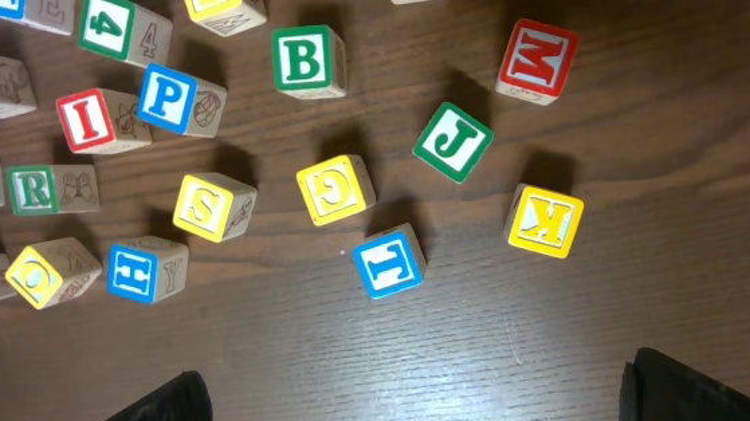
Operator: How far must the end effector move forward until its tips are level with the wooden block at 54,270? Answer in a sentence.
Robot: The wooden block at 54,270 lies ahead of the gripper tips, along the gripper axis, by 15.2 cm.
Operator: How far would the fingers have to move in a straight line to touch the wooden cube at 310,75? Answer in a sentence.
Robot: The wooden cube at 310,75 sits 17.5 cm from the gripper's fingertips.
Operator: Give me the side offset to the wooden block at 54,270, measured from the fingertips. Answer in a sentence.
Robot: The arm's lateral step to align the jaws with the wooden block at 54,270 is 21.0 cm left.
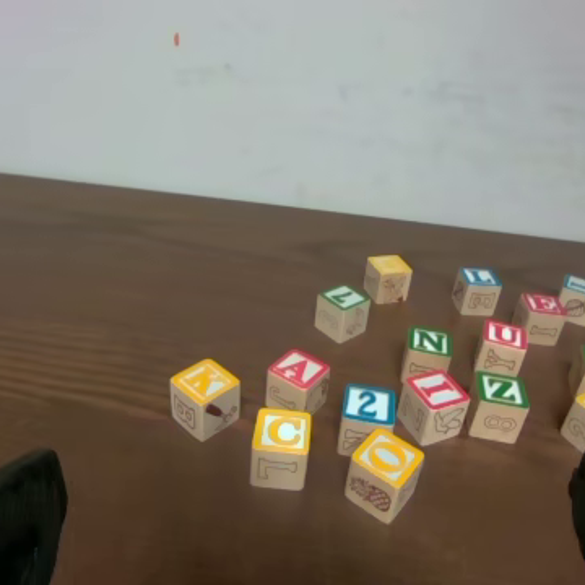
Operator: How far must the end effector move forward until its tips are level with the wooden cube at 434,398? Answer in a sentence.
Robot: The wooden cube at 434,398 lies ahead of the gripper tips, along the gripper axis, by 18.3 cm.
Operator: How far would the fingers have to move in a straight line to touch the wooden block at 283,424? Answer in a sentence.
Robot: The wooden block at 283,424 sits 19.4 cm from the gripper's fingertips.
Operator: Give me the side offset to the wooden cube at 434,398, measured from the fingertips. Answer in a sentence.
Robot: The arm's lateral step to align the jaws with the wooden cube at 434,398 is 7.2 cm right.
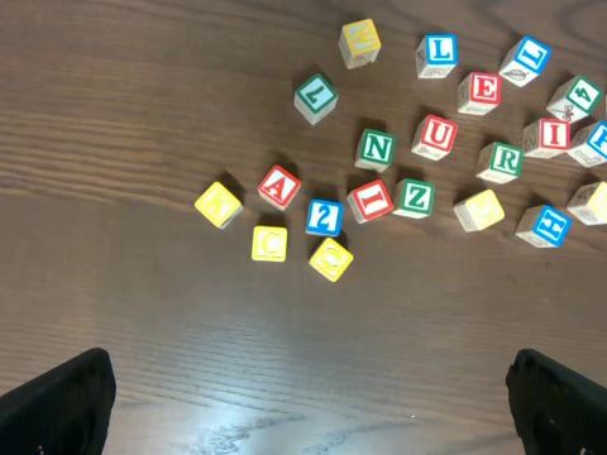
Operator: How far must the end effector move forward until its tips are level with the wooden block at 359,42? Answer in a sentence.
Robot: The wooden block at 359,42 lies ahead of the gripper tips, along the gripper axis, by 35.4 cm.
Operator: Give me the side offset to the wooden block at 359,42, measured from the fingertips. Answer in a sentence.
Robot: The arm's lateral step to align the jaws with the wooden block at 359,42 is 4.9 cm right.
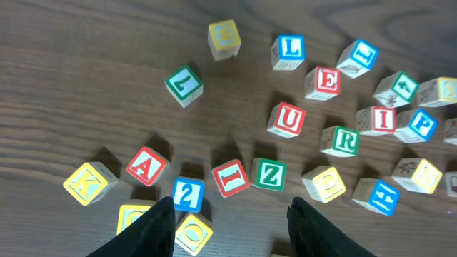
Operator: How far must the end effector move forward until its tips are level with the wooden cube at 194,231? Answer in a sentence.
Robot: The wooden cube at 194,231 lies ahead of the gripper tips, along the gripper axis, by 8.7 cm.
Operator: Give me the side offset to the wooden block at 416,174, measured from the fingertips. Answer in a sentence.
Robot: The arm's lateral step to align the jaws with the wooden block at 416,174 is 21.4 cm right.
